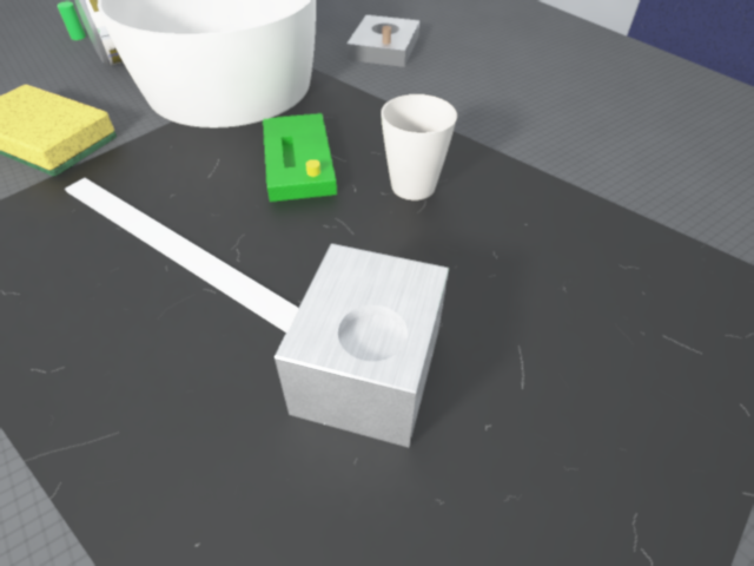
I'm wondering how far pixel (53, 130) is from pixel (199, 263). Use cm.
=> 20.8
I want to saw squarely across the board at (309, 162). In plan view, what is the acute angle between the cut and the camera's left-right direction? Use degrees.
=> 11
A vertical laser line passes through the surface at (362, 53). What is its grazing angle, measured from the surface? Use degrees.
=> 0
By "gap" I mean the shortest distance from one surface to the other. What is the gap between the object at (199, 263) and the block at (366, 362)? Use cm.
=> 0.9
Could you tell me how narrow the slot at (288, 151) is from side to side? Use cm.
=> 1.0
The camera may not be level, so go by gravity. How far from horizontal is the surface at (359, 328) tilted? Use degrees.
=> 0
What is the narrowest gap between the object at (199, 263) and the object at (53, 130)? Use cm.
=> 2.7
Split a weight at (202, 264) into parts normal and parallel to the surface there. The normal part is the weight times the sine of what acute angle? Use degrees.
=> 90
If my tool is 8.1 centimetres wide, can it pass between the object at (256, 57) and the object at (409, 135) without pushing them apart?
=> yes
